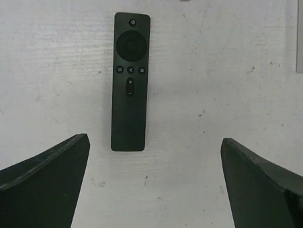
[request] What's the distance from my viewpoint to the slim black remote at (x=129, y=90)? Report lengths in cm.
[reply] 28.8
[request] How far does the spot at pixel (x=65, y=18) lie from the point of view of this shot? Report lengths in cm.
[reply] 28.3
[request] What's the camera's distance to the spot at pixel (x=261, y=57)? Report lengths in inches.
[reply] 12.2
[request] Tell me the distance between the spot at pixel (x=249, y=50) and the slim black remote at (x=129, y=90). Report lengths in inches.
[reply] 5.9
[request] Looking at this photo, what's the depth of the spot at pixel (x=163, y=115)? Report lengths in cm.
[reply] 30.9
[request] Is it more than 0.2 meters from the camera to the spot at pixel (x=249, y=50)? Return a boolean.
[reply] true
